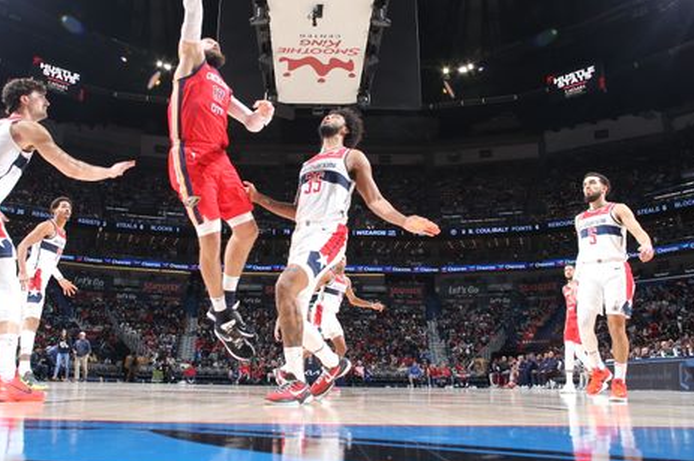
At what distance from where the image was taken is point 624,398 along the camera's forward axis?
22.9 feet

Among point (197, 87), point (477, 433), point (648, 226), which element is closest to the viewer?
point (477, 433)

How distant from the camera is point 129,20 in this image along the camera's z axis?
23.6 m

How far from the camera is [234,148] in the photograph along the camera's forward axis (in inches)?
1343

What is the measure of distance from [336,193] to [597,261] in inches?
151

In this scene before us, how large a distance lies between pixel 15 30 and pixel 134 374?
13192 millimetres

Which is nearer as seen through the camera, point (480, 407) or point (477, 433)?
point (477, 433)

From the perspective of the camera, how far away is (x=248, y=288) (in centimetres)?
3320

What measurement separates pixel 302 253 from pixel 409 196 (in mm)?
30452

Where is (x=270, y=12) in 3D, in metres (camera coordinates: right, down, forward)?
(-1.12, -3.17, 9.41)

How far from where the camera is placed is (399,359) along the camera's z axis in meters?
28.3

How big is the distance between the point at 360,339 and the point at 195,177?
2572 cm

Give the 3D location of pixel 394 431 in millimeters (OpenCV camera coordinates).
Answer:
(180, 782, 2697)

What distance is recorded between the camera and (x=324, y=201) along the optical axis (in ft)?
16.2

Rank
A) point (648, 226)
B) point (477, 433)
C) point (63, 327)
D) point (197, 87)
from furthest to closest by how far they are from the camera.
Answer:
1. point (648, 226)
2. point (63, 327)
3. point (197, 87)
4. point (477, 433)

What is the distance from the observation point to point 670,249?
28.6 m

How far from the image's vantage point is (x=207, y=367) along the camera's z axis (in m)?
25.3

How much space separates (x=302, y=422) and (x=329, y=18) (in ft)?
24.8

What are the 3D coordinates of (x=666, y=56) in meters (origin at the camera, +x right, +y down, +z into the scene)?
(12.10, -6.71, 26.00)

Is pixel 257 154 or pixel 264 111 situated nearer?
pixel 264 111

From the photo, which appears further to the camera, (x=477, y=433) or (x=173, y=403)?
(x=173, y=403)

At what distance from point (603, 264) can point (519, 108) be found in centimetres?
2647

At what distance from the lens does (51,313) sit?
2757 centimetres
